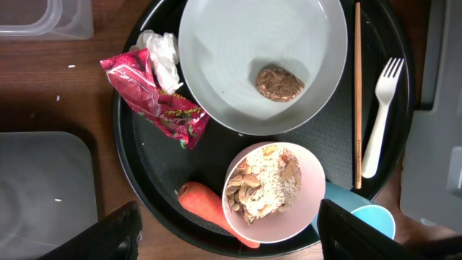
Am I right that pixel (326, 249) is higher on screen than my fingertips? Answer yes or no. No
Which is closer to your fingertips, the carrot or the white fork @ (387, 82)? The carrot
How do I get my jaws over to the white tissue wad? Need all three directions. 6.6 centimeters to the left, then 4.7 centimeters up, then 16.0 centimeters forward
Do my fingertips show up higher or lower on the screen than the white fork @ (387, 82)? Lower
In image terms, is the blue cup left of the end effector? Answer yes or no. No
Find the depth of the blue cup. 27.0 centimeters
